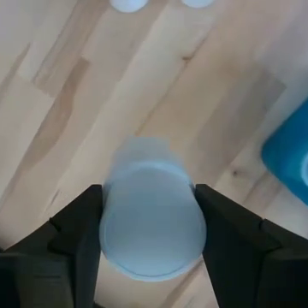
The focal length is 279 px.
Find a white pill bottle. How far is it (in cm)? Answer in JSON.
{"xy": [151, 217], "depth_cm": 8.7}
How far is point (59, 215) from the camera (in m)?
0.08
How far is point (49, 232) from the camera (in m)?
0.07
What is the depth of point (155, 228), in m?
0.09
